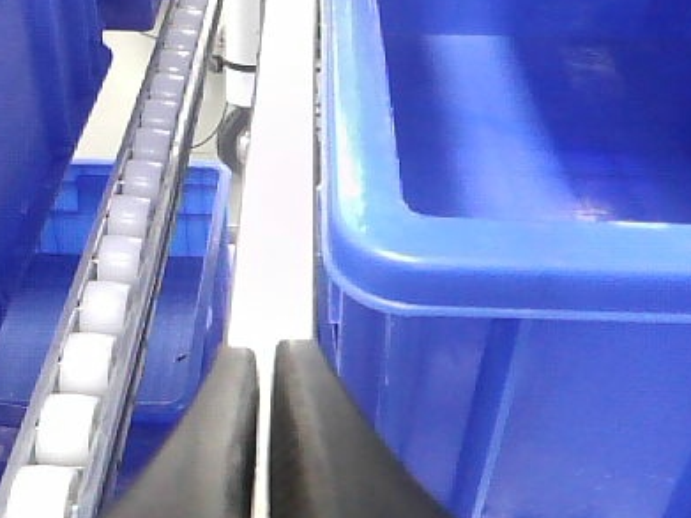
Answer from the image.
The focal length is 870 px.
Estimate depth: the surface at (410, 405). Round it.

Around 23 cm

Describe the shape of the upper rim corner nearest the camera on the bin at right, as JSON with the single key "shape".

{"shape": "rounded"}

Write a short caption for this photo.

A gripper's dark fingers reach in between a row of white rollers and a blue plastic bin.

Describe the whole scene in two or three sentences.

Two dark gripper fingers, blurred by being close to the camera, point up from the bottom of the frame over a white strip. To the right is a large blue plastic bin with a thick rim, and to the left a line of white rollers in a metal rail runs away from the camera. More blue plastic containers can be seen on the left, one of them below the rail.

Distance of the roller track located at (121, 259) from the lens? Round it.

Around 39 cm

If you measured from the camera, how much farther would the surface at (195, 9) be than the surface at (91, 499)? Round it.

Around 26 cm

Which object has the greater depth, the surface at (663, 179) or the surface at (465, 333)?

The surface at (663, 179)

